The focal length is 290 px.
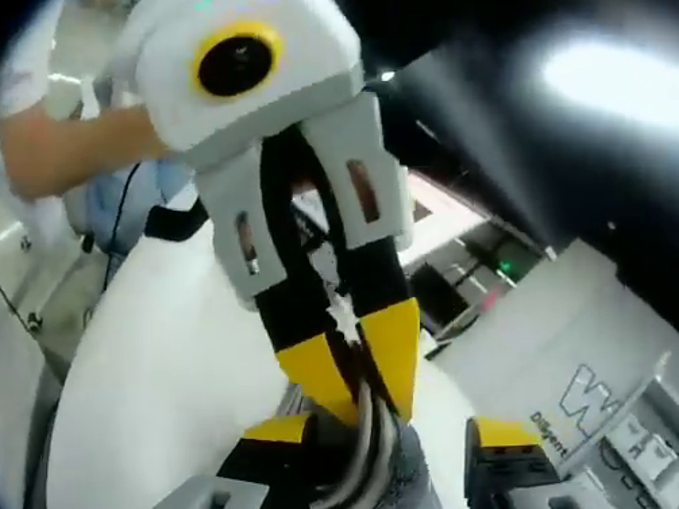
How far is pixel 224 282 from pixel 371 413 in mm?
288

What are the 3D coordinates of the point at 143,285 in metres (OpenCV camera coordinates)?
(-0.177, 0.021, 0.211)

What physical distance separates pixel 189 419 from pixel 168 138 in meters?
0.173

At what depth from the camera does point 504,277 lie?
10.662 feet

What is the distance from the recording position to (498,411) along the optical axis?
2.046 metres

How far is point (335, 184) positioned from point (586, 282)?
9.887 feet

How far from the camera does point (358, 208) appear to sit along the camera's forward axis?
10.1cm

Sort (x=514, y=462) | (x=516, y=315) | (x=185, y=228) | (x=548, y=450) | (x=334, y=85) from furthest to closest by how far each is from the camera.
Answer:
(x=516, y=315) → (x=548, y=450) → (x=185, y=228) → (x=334, y=85) → (x=514, y=462)

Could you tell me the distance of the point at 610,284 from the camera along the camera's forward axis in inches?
71.67

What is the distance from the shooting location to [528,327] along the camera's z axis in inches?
86.24

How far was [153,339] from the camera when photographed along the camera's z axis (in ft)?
0.594

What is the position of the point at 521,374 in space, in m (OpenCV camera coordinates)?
(1.650, 1.083, 2.060)

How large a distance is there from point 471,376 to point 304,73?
2.843 meters

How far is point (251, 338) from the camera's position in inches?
11.57

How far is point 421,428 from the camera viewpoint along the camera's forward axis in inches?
16.77

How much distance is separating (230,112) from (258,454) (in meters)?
0.108

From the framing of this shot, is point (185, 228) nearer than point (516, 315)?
Yes

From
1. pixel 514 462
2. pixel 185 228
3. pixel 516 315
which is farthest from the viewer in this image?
pixel 516 315

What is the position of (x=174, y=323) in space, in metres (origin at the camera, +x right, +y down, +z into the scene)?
(-0.146, 0.054, 0.215)

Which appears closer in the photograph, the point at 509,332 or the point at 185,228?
the point at 185,228

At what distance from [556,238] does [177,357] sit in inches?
25.65

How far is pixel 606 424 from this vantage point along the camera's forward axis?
3.283 ft

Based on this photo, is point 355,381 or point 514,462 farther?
point 355,381
